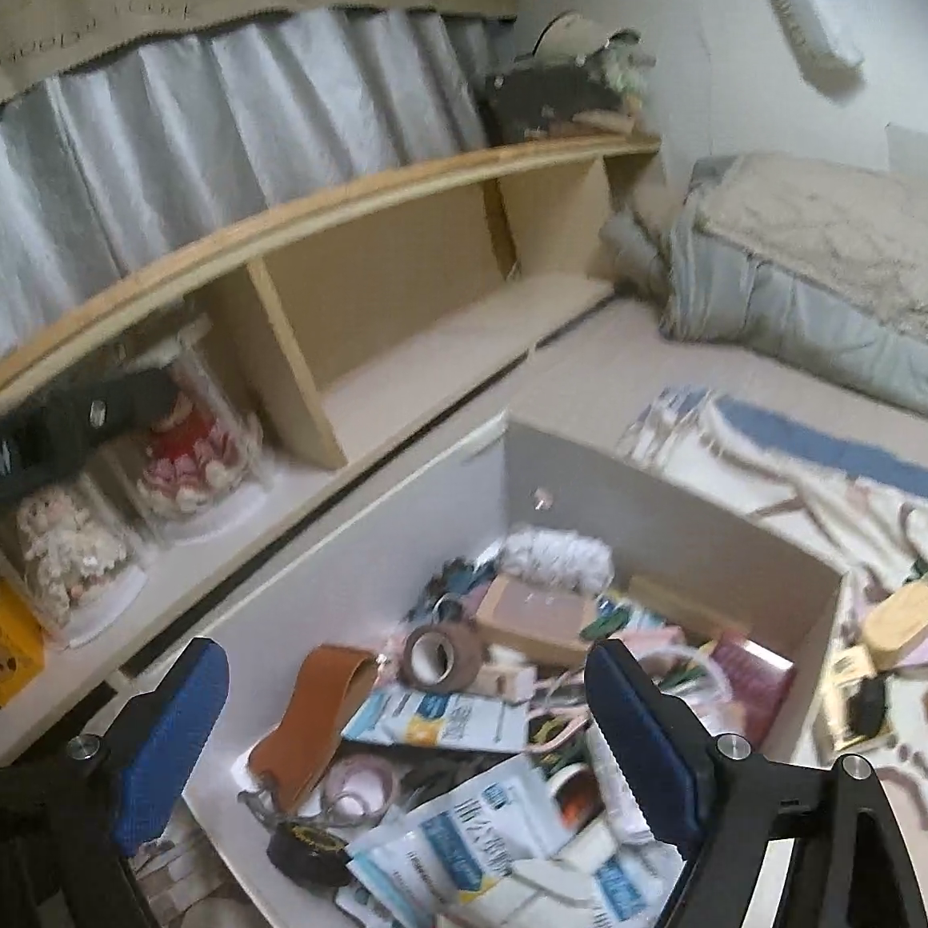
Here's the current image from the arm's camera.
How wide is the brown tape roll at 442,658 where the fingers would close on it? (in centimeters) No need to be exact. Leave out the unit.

5

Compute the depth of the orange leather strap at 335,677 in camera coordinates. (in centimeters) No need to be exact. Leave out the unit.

27

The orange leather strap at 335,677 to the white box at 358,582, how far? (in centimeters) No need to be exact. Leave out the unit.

6

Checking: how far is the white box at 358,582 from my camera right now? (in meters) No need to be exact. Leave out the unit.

0.31

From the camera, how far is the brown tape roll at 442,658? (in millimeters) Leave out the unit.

293

